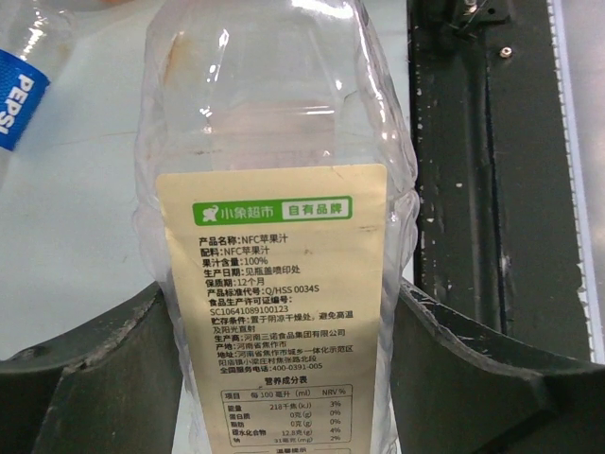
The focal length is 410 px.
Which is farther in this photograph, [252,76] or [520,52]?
[520,52]

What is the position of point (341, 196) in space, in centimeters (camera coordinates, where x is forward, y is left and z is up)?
(9.0, -0.9, 0.7)

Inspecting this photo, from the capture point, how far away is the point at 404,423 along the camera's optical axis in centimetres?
11.1

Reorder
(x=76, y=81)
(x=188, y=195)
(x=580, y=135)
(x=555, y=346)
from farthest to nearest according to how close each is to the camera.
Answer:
1. (x=76, y=81)
2. (x=580, y=135)
3. (x=555, y=346)
4. (x=188, y=195)

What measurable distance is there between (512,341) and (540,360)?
1.3cm

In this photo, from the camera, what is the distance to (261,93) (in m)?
0.098

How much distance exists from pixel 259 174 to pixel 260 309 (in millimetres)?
35

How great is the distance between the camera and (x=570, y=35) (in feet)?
1.187

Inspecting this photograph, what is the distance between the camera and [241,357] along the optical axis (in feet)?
0.355

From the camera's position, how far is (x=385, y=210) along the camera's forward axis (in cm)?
9.3

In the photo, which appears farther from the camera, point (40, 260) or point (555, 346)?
point (40, 260)

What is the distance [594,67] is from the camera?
1.157 ft

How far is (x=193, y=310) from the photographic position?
0.102m

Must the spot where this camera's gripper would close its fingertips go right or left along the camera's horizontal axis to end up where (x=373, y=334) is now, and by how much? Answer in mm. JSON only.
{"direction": "right", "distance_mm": 24}

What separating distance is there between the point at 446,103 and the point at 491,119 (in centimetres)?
3.9

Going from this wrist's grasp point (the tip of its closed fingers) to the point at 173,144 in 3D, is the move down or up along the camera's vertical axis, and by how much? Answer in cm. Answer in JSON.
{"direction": "up", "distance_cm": 3.7}

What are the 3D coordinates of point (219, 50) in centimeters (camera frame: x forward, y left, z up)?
(10.0, 2.1, 4.4)

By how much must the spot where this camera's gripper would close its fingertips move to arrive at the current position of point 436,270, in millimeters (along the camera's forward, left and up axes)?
(173, -110, -16)

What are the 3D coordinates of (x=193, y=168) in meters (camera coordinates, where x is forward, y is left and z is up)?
(0.089, 0.024, 0.013)

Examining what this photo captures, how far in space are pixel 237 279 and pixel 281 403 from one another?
0.140ft

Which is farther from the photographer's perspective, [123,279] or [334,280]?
[123,279]

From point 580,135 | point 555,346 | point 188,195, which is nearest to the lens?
point 188,195

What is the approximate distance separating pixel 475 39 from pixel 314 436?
36.8 centimetres

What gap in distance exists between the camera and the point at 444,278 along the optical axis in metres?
0.320

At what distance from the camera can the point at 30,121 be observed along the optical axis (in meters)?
0.387

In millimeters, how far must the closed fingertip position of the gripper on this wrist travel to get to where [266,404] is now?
47

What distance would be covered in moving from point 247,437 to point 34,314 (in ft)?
1.007
